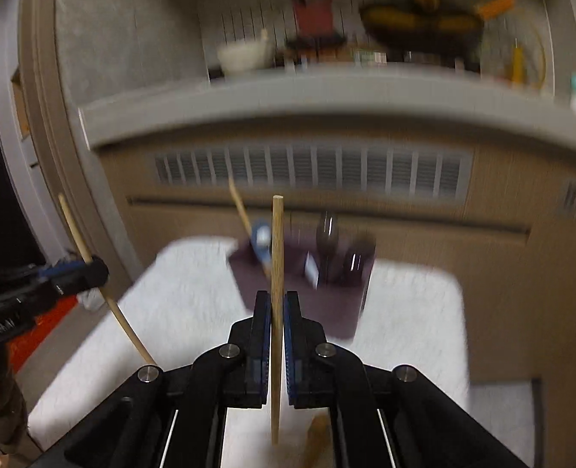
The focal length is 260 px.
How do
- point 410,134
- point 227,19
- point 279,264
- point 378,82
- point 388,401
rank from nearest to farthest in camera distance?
point 388,401 → point 279,264 → point 378,82 → point 410,134 → point 227,19

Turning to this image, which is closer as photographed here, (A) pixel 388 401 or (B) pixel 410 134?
(A) pixel 388 401

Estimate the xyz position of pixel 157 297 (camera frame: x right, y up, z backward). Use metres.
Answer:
(-0.241, -0.119, -0.439)

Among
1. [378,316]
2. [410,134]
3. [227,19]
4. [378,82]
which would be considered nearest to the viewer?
[378,82]

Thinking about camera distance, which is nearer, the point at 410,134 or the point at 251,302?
the point at 410,134

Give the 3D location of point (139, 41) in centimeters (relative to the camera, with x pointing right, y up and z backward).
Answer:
(-44.4, 58.8, -54.7)

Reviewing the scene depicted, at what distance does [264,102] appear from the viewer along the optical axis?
13.17 inches

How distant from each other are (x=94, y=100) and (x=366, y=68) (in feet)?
2.099

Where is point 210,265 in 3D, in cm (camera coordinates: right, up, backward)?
(-15.2, -6.3, -50.2)

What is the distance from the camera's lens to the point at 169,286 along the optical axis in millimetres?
462

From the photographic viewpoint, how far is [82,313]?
41.90 inches

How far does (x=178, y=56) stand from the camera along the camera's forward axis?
71.7 cm

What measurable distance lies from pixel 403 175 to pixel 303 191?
0.160 m

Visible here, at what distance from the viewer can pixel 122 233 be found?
646mm

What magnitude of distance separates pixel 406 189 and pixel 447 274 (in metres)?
0.180

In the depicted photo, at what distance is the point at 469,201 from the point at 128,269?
0.838 metres

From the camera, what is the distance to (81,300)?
1.039 m

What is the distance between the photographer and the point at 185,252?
0.547 m

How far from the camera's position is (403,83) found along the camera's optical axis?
263mm

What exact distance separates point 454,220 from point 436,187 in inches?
2.70

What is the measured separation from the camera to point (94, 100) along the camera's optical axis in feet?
1.558

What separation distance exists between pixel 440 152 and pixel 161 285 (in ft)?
1.737
